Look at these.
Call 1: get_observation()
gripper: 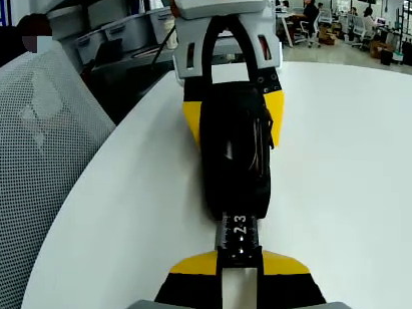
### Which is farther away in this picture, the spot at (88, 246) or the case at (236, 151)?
Of the spot at (88, 246) and the case at (236, 151), the one sitting further away is the spot at (88, 246).

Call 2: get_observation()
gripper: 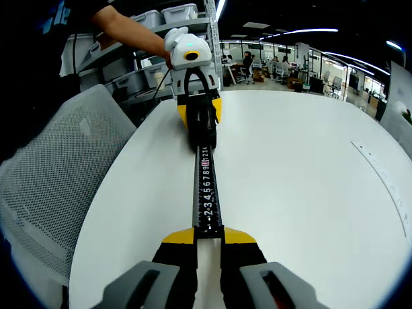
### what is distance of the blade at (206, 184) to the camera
Relative to the camera, the blade at (206, 184) sits at a depth of 0.164 meters.

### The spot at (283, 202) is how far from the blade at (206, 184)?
The segment joining the blade at (206, 184) and the spot at (283, 202) has a length of 0.100 meters.

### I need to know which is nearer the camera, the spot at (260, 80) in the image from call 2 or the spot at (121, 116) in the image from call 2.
Comparing how far the spot at (260, 80) in the image from call 2 and the spot at (121, 116) in the image from call 2 are from the camera, the nearer is the spot at (121, 116) in the image from call 2.

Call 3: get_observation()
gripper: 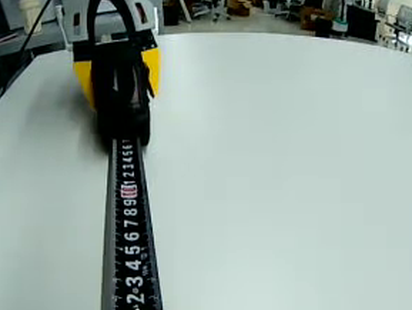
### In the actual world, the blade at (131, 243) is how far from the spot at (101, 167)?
Straight-line distance, the blade at (131, 243) to the spot at (101, 167): 0.106 meters.

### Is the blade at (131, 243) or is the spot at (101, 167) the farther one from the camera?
Depth comparison of the blade at (131, 243) and the spot at (101, 167): the farther is the spot at (101, 167).

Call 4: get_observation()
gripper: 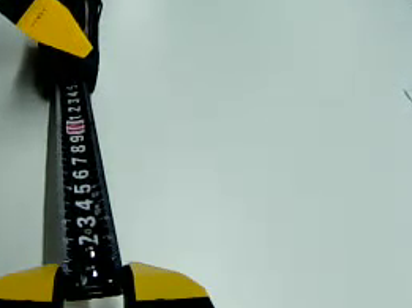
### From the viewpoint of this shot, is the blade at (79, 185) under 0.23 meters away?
yep

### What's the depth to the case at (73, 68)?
The case at (73, 68) sits 0.208 meters from the camera.

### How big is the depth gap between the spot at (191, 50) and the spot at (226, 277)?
Relative to the camera, the spot at (191, 50) is deeper than the spot at (226, 277) by 0.148 meters.

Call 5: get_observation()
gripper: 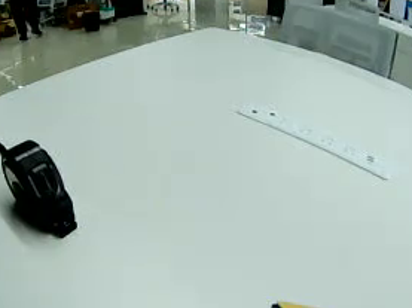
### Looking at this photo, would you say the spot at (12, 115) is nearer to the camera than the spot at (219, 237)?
nope

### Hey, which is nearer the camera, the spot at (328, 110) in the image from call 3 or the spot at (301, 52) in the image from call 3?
Out of the spot at (328, 110) in the image from call 3 and the spot at (301, 52) in the image from call 3, closest to the camera is the spot at (328, 110) in the image from call 3.

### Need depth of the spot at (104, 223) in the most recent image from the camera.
The spot at (104, 223) in the most recent image sits 0.329 meters from the camera.

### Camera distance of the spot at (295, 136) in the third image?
The camera sees the spot at (295, 136) in the third image at a depth of 0.295 meters.

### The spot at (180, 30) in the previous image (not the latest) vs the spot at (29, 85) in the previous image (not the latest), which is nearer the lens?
Of the spot at (180, 30) in the previous image (not the latest) and the spot at (29, 85) in the previous image (not the latest), the camera is closer to the spot at (29, 85) in the previous image (not the latest).

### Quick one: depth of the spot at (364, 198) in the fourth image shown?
The camera sees the spot at (364, 198) in the fourth image shown at a depth of 0.225 meters.

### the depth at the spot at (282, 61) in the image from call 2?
The spot at (282, 61) in the image from call 2 sits 4.160 meters from the camera.

